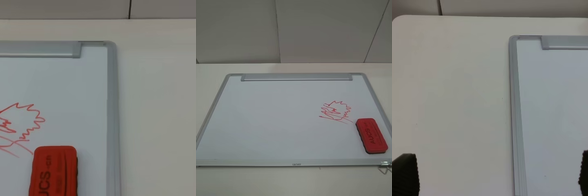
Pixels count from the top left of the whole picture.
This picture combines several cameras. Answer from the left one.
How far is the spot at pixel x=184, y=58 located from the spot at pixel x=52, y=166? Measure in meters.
0.313 meters
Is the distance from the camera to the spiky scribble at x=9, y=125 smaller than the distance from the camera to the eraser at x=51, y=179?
no
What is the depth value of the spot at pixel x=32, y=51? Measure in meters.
0.574 meters
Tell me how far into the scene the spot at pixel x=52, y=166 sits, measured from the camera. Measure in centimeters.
38.4 centimeters
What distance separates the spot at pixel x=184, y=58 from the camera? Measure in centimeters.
56.2 centimeters
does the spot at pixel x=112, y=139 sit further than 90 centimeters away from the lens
no
